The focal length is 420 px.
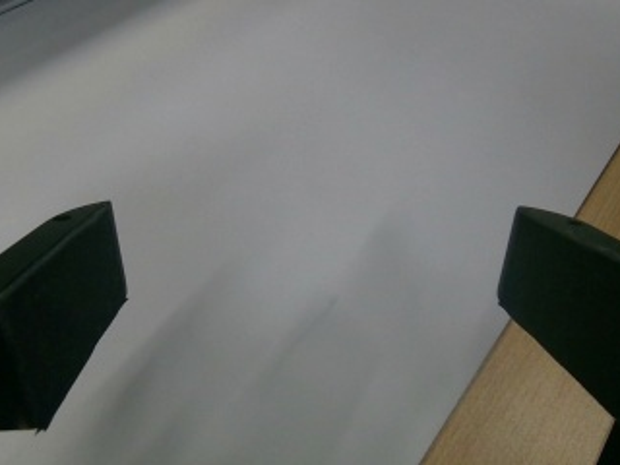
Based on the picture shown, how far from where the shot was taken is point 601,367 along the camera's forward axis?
2.88 inches

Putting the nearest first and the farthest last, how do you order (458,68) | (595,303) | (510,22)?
(595,303) < (458,68) < (510,22)

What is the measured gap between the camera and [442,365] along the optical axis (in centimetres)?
12.7

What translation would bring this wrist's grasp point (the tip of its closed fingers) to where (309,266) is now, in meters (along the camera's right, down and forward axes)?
(-0.003, 0.009, 0.025)

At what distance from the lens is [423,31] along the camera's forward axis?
0.210 meters

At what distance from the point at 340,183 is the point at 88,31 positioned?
5.24 inches

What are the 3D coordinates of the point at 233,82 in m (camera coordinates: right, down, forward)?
(-0.033, -0.063, 0.176)

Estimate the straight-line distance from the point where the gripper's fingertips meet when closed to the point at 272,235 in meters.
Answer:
0.033

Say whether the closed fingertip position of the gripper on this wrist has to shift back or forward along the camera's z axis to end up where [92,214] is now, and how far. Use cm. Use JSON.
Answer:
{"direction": "back", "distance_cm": 2.8}

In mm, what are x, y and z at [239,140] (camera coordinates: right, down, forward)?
(-27, -35, 160)

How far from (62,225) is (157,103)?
3.89 inches

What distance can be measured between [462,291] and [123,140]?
0.431 feet

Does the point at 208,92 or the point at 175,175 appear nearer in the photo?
the point at 175,175

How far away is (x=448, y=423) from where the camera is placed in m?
0.121

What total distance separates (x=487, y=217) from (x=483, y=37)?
11.0 centimetres

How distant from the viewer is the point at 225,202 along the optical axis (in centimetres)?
14.5

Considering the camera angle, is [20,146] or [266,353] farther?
[20,146]

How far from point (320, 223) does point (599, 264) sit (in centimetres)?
8.6

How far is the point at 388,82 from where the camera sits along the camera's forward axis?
0.616 feet

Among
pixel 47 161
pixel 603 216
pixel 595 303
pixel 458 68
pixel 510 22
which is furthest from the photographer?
pixel 510 22

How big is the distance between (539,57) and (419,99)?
0.076 m

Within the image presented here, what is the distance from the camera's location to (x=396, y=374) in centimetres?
12.3

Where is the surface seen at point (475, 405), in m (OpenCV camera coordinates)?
(0.048, 0.051, 0.125)

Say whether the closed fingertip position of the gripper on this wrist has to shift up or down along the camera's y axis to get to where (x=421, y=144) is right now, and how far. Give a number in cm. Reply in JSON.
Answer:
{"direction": "up", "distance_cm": 3.7}

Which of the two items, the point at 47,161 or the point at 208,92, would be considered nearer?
the point at 47,161

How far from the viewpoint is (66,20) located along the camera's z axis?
7.19 inches

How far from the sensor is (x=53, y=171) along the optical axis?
0.465ft
